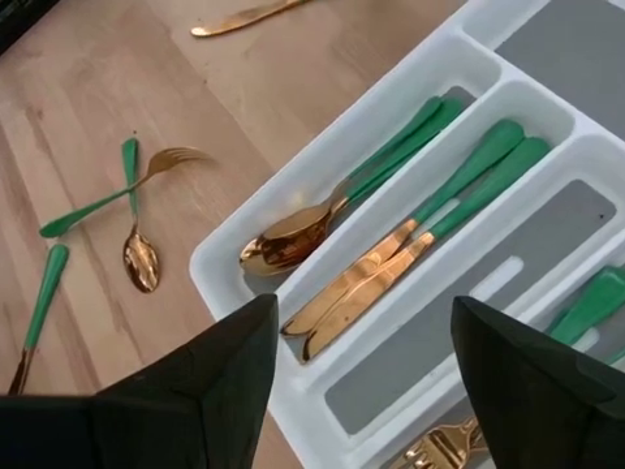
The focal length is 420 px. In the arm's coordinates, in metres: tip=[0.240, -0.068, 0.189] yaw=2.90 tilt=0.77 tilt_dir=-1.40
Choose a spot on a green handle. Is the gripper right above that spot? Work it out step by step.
Green handle: at (57, 255)
Spot straight below the gripper: (447, 354)
Error right in the image ~ -0.368 m
Error up in the image ~ 0.100 m
Image right, in the arm's axes = (cos(yaw), sin(yaw)) = (cos(2.90), sin(2.90)) = (-0.971, 0.239)
Image up, in the arm's axes = (-sin(yaw), cos(yaw)) = (-0.239, -0.971)
Move = error right * image right + error up * image up = -0.368 * (-0.971, 0.239) + 0.100 * (-0.239, -0.971) = (0.333, -0.185) m
Goal = tip + move = (0.240, -0.068) + (0.333, -0.185) = (0.573, -0.253) m
Distance to move = sqrt(0.333**2 + (-0.185)**2) = 0.381 m
Lined up (within 0.02 m)? 0.381 >= 0.02, so no
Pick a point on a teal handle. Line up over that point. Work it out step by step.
Teal handle: at (503, 137)
Spot straight below the gripper: (447, 354)
Error right in the image ~ 0.052 m
Error up in the image ~ 0.147 m
Image right, in the arm's axes = (cos(yaw), sin(yaw)) = (cos(2.90), sin(2.90)) = (-0.971, 0.239)
Image up, in the arm's axes = (-sin(yaw), cos(yaw)) = (-0.239, -0.971)
Move = error right * image right + error up * image up = 0.052 * (-0.971, 0.239) + 0.147 * (-0.239, -0.971) = (-0.086, -0.130) m
Goal = tip + move = (0.240, -0.068) + (-0.086, -0.130) = (0.154, -0.198) m
Distance to move = sqrt((-0.086)**2 + (-0.130)**2) = 0.156 m
Lined up before the move (within 0.02 m)? 0.156 >= 0.02, so no
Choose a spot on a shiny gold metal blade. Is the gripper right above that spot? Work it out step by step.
Shiny gold metal blade: at (361, 269)
Spot straight below the gripper: (447, 354)
Error right in the image ~ -0.055 m
Error up in the image ~ 0.061 m
Image right, in the arm's axes = (cos(yaw), sin(yaw)) = (cos(2.90), sin(2.90)) = (-0.971, 0.239)
Image up, in the arm's axes = (-sin(yaw), cos(yaw)) = (-0.239, -0.971)
Move = error right * image right + error up * image up = -0.055 * (-0.971, 0.239) + 0.061 * (-0.239, -0.971) = (0.039, -0.072) m
Goal = tip + move = (0.240, -0.068) + (0.039, -0.072) = (0.279, -0.140) m
Distance to move = sqrt(0.039**2 + (-0.072)**2) = 0.082 m
Lined up (within 0.02 m)? 0.082 >= 0.02, so no
